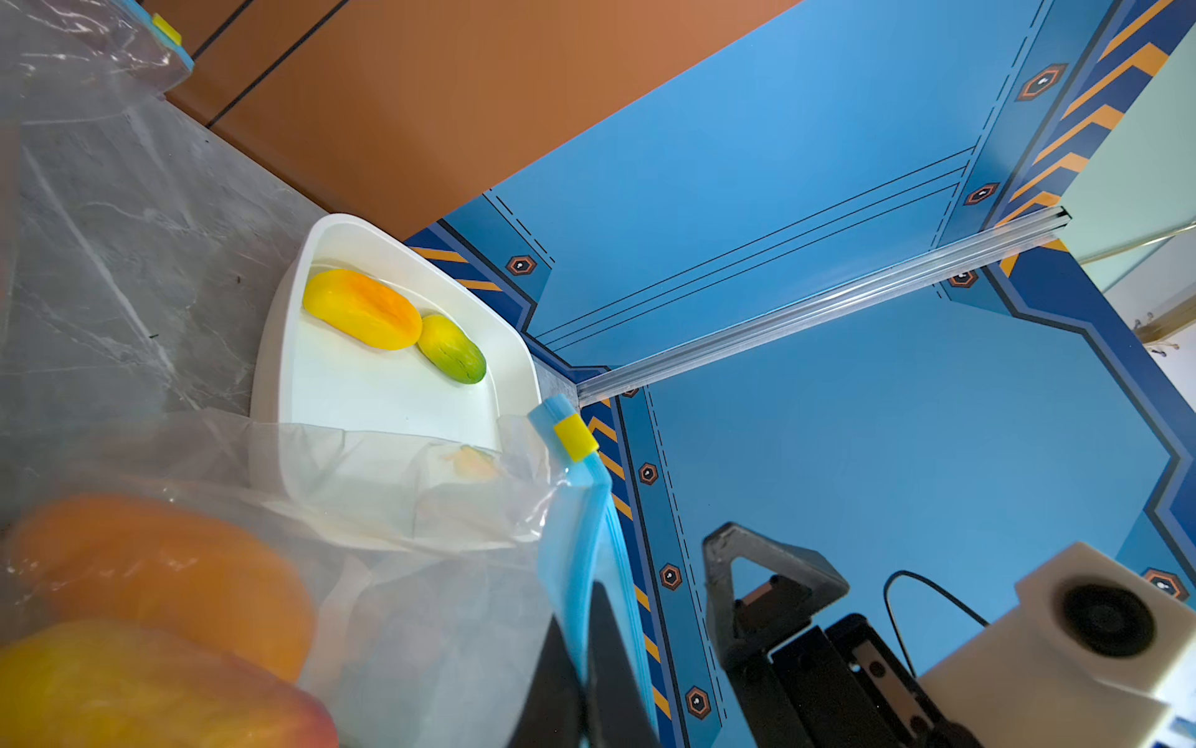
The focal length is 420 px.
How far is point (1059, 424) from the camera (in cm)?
66.3
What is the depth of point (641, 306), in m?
0.793
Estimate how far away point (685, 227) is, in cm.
62.6
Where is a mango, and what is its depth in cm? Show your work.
Position in the image: (363, 307)
Endpoints: (350, 335), (378, 281)
Span in the image = sqrt((378 - 350)**2 + (335 - 281)**2) = 61 px
Physical span ~ 5.8 cm
Distance from the camera = focal length * physical span / span in the image = 420 * 5.8 / 61 = 39.9 cm
